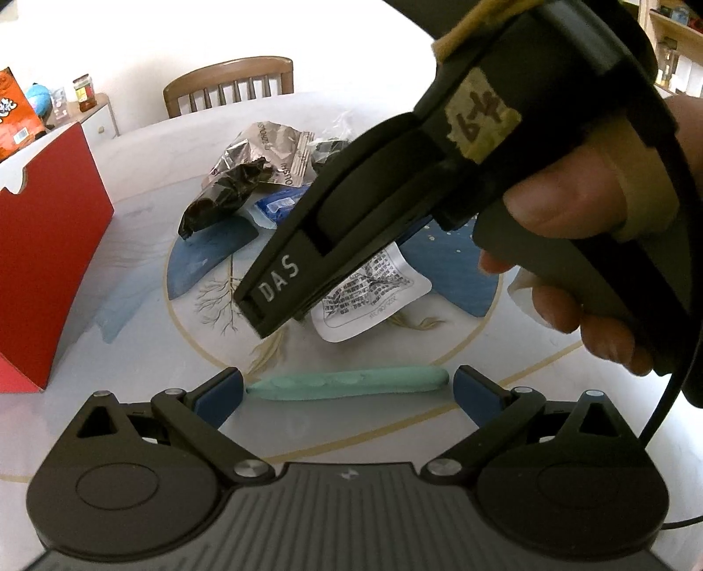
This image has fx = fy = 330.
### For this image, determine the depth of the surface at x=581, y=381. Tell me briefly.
Seen from the camera, the surface at x=581, y=381 lies at a depth of 0.141 meters.

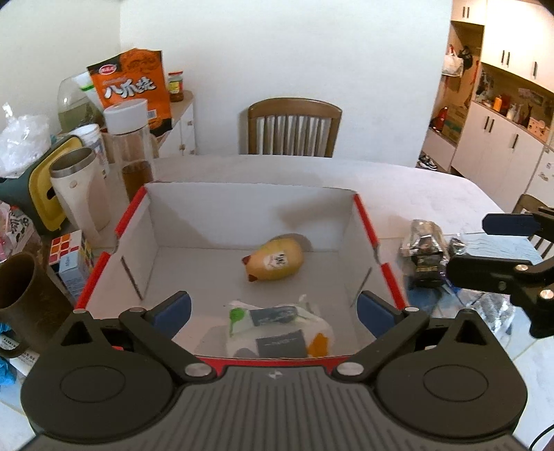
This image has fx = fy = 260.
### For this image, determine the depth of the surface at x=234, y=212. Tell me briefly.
Seen from the camera, the surface at x=234, y=212 lies at a depth of 0.331 meters.

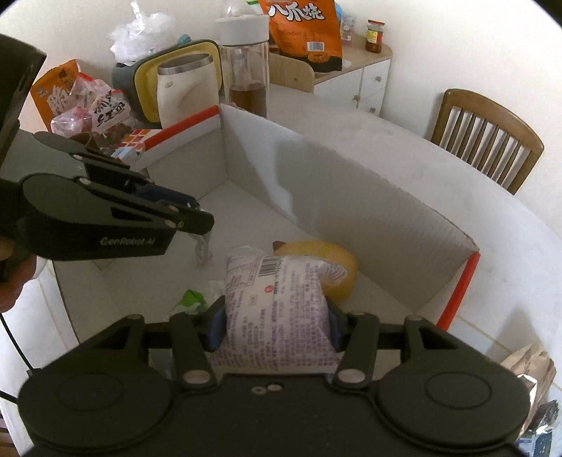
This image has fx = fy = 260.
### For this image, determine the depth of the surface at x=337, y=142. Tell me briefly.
Seen from the camera, the surface at x=337, y=142 lies at a depth of 0.385 meters.

